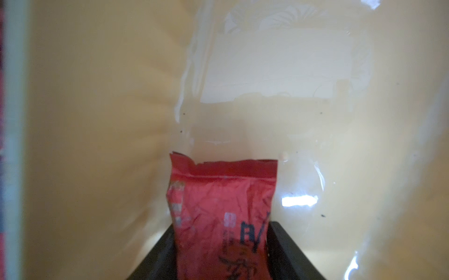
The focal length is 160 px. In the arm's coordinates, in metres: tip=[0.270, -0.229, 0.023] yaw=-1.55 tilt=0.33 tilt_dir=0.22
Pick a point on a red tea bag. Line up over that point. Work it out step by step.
Red tea bag: at (222, 194)
Where the gripper would land: (224, 228)
Gap right in the picture ≈ 0.002 m
Gap up in the picture ≈ 0.032 m
Picture right, in the arm's axes = (cos(yaw), sin(yaw)) = (cos(-1.55), sin(-1.55)) = (0.021, -1.000)
Picture up, in the arm's axes = (-sin(yaw), cos(yaw)) = (1.000, 0.021)
Move = gap right · picture right + gap up · picture up = 0.002 · (0.021, -1.000) + 0.032 · (1.000, 0.021) = (0.032, -0.001) m
Target = tip + move = (0.270, -0.229) + (0.032, -0.001) = (0.302, -0.230) m
Distance to move = √(0.032² + (-0.001)²) = 0.032 m
Lined up before the move (within 0.02 m)? 0.032 ≥ 0.02, so no
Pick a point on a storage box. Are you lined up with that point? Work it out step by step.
Storage box: at (97, 109)
Where the gripper would land: (224, 228)
Gap right in the picture ≈ -0.039 m
Gap up in the picture ≈ 0.066 m
Picture right, in the arm's axes = (cos(yaw), sin(yaw)) = (cos(-1.55), sin(-1.55)) = (0.021, -1.000)
Picture up, in the arm's axes = (-sin(yaw), cos(yaw)) = (1.000, 0.021)
Move = gap right · picture right + gap up · picture up = -0.039 · (0.021, -1.000) + 0.066 · (1.000, 0.021) = (0.065, 0.040) m
Target = tip + move = (0.270, -0.229) + (0.065, 0.040) = (0.335, -0.189) m
Distance to move = √(0.065² + 0.040²) = 0.076 m
Lined up (within 0.02 m)? 0.076 ≥ 0.02, so no
